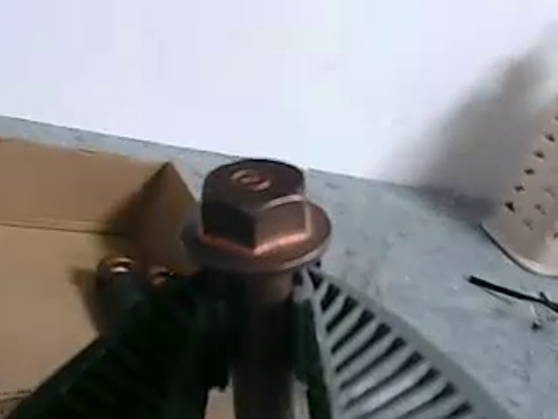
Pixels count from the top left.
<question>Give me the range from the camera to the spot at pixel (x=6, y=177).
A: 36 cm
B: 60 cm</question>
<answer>A</answer>
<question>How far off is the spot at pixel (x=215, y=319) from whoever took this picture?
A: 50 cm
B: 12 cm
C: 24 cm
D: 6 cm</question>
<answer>B</answer>
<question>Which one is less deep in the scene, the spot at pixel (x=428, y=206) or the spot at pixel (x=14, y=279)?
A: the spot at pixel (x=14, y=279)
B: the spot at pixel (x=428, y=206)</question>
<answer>A</answer>
